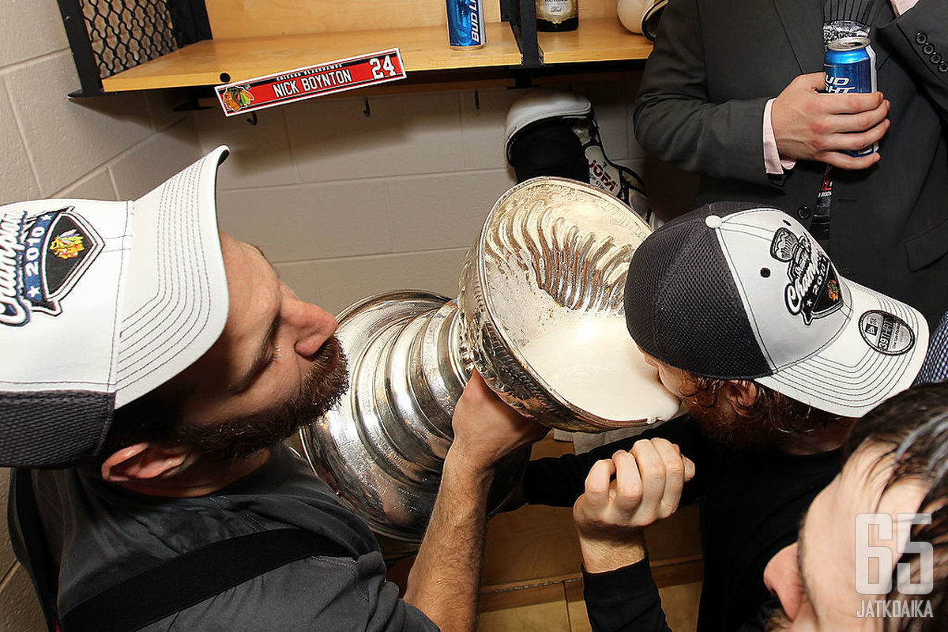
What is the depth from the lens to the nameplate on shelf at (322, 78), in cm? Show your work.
Opposite edges: (219, 102), (403, 62)
Actual size parallel to the image plane ≈ 37.5 cm
Size in pixels = sqrt((403 - 219)^2 + (102 - 62)^2) = 188 px
Focal length ≈ 670 px
Depth = focal length * actual size / size in pixels = 670 * 37.5 / 188 = 133.6 cm
